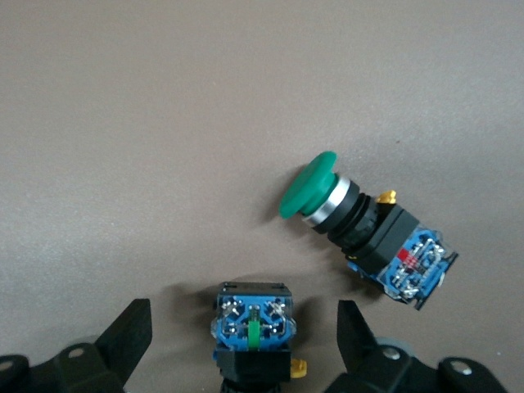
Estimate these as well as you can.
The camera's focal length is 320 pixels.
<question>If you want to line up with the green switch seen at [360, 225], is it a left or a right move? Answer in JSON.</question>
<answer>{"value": "right"}</answer>
